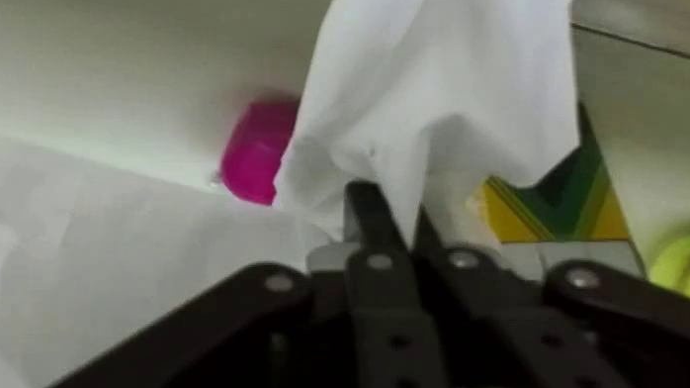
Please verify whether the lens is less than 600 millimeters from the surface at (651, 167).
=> Yes.
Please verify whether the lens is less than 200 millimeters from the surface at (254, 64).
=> No.
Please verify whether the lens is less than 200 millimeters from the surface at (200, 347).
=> Yes.
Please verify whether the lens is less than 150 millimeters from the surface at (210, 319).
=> Yes.
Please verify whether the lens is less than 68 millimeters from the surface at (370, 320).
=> No.
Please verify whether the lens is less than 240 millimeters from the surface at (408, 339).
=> Yes.
